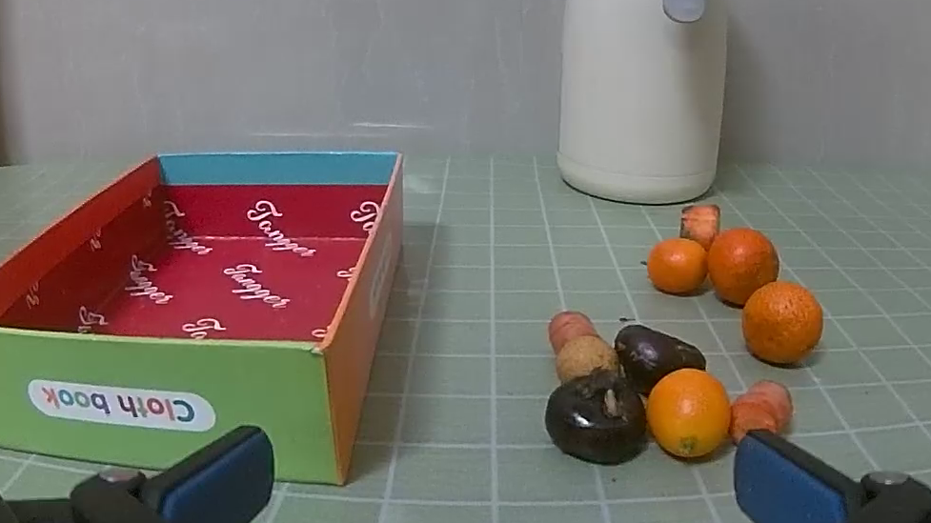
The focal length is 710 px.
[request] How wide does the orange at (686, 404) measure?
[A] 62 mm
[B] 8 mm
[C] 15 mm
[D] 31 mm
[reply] D
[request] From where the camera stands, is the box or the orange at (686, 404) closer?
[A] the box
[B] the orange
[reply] B
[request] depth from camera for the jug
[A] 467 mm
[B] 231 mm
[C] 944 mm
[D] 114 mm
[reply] A
